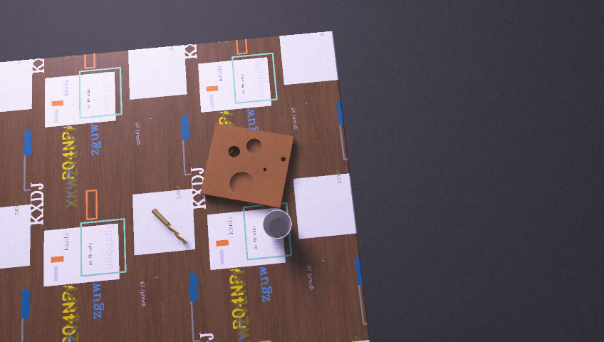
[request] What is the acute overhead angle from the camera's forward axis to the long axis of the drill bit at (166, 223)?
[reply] 44°
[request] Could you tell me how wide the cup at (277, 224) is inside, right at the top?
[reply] 4cm
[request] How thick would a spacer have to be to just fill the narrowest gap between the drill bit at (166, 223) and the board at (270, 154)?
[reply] 7cm
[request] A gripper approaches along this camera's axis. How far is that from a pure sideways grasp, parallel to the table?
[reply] 77°
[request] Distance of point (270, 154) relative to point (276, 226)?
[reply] 13cm
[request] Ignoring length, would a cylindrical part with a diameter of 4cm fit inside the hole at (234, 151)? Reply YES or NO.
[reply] NO
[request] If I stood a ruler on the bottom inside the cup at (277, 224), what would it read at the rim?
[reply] 5cm
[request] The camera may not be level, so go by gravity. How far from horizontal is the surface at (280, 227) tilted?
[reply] 0°
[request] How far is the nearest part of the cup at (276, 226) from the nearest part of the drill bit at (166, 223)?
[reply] 13cm
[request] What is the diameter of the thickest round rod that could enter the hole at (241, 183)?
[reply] 4cm
